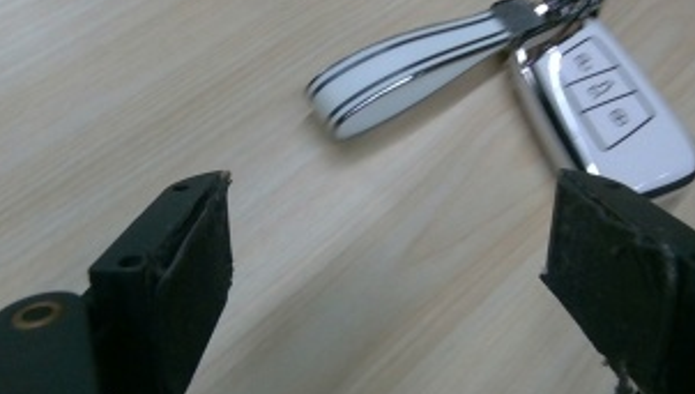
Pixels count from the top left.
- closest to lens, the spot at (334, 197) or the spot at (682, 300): The spot at (682, 300)
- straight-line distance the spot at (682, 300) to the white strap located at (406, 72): 101 millimeters
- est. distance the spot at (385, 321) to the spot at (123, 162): 90 millimeters
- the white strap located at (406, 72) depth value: 148 millimeters
